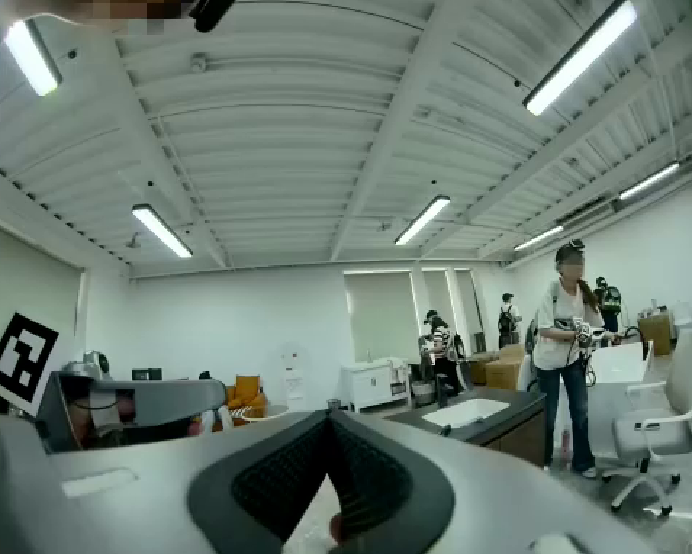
Operator: Estimate the camera's range to the desk at (501, 424). (Unit: feet)
Robot: That's 2.3 feet.
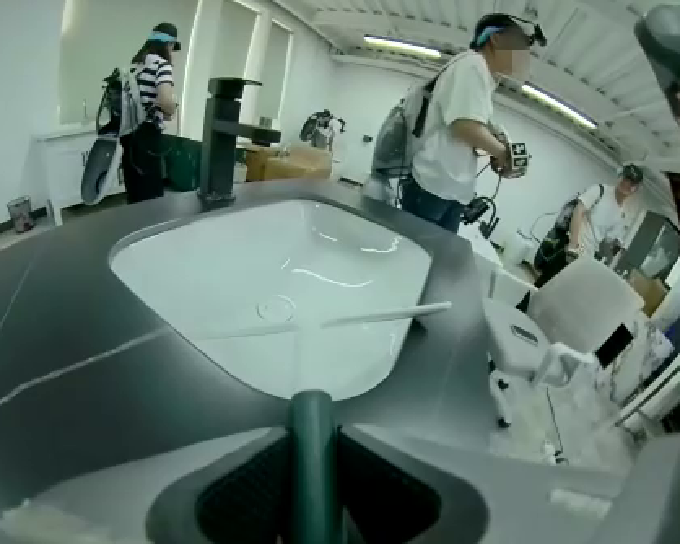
Operator: Estimate the camera's range to the black faucet at (225, 142). (Unit: feet)
Robot: That's 1.0 feet.
